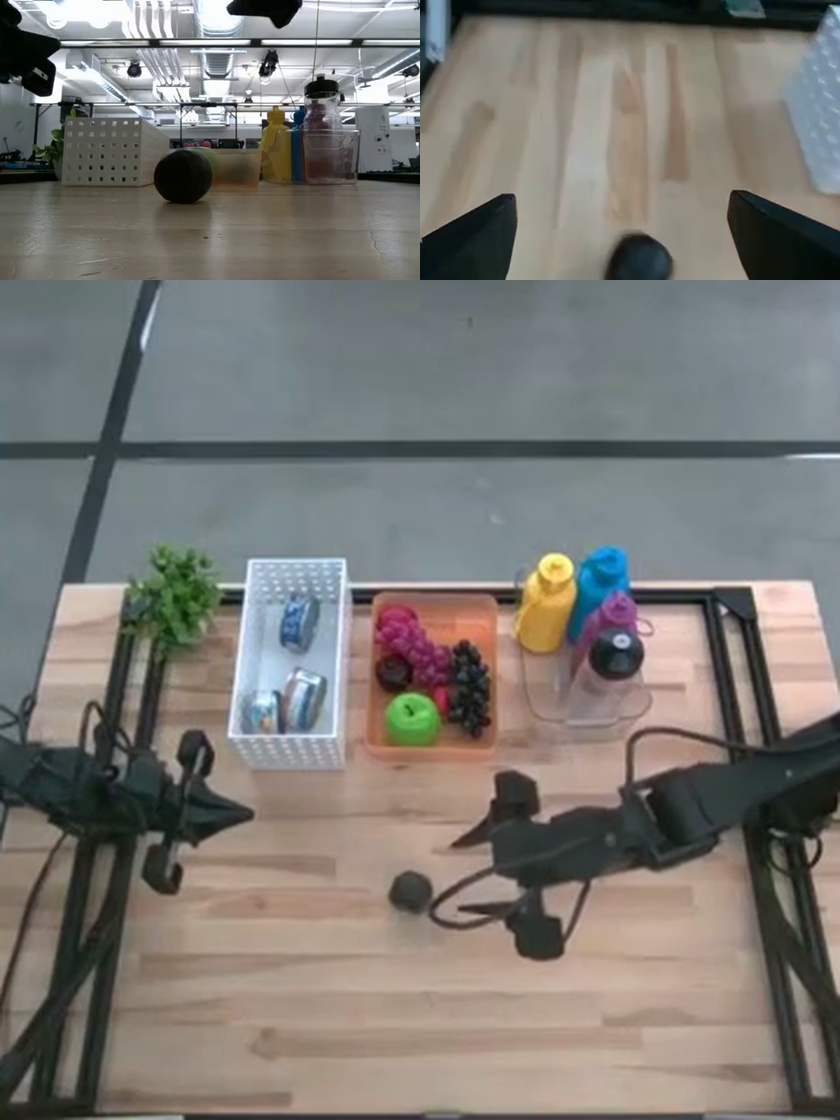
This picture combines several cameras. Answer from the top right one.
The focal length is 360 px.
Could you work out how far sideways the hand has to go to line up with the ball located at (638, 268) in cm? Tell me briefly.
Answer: For the ball located at (638, 268): 2.0 centimetres right.
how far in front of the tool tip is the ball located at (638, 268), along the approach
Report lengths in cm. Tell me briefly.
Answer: Something like 12.8 centimetres.
